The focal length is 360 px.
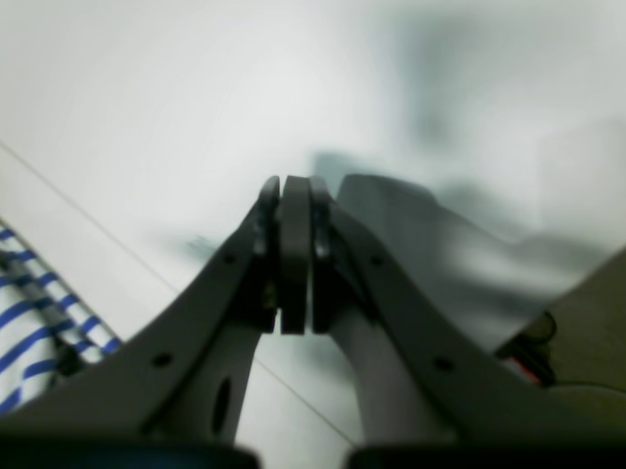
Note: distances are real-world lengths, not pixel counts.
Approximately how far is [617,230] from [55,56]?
0.232 meters

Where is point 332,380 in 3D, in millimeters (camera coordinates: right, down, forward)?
(9, 66, 162)

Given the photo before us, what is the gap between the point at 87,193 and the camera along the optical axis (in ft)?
0.580

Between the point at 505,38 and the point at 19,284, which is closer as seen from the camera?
the point at 505,38

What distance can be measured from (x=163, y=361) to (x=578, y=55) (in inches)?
5.21

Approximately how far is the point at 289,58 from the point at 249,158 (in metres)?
0.040

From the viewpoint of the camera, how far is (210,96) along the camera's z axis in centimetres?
14.1

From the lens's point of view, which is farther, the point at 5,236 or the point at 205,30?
the point at 5,236

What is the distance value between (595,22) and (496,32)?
0.025 meters

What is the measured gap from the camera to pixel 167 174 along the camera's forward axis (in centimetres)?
15.9

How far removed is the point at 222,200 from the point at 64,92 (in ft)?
0.310

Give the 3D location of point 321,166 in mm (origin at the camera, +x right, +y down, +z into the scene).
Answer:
(3, -26, 136)

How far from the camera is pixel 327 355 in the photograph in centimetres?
15.9

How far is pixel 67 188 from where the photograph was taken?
180 millimetres

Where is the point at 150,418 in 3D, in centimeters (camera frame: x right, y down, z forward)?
(-2.2, 2.5, 4.7)

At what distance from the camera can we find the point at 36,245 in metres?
0.201

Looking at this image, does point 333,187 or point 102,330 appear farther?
point 102,330

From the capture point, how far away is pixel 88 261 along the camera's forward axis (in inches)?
7.49

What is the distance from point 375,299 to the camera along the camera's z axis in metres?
0.072

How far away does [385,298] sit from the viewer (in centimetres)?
7.3

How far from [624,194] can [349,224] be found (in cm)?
8.6
